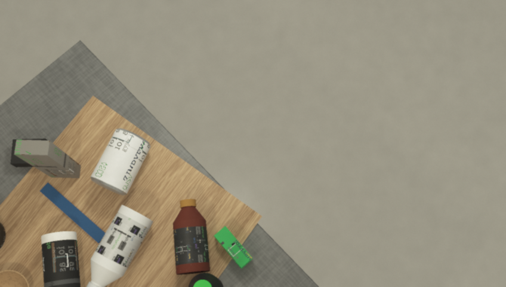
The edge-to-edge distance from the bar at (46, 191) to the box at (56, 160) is 0.01 m.
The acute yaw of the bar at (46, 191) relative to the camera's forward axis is 52 degrees.
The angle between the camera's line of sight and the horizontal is 74 degrees.
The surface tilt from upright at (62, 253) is 64 degrees.
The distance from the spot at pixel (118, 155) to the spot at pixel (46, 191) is 0.18 m.
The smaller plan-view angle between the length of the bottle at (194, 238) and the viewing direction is 7 degrees.
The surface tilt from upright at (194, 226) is 67 degrees.
